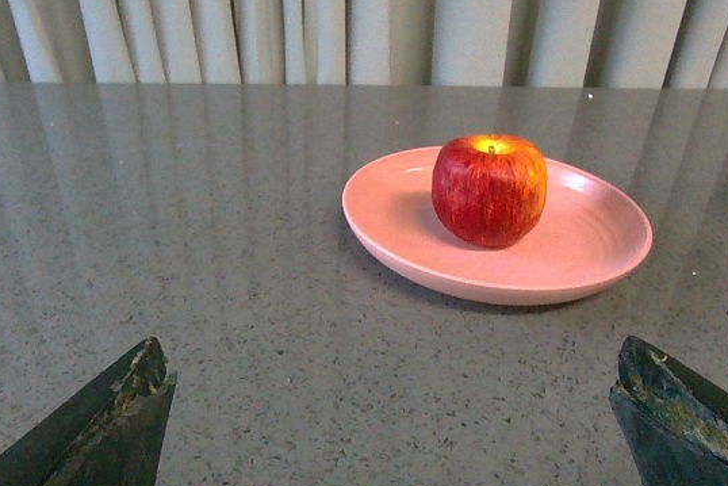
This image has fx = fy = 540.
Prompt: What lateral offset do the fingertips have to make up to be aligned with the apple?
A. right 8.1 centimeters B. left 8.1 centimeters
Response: A

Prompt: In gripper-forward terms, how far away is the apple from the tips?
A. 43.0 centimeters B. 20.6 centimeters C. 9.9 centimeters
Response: B

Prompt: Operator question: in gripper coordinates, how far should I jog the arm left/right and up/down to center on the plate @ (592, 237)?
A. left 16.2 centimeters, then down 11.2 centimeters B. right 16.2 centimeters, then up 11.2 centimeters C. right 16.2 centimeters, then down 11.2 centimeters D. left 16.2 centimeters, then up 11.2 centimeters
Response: C

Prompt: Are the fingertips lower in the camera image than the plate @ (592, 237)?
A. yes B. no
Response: A

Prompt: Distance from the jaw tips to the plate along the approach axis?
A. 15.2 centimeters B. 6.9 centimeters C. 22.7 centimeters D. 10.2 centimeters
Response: C

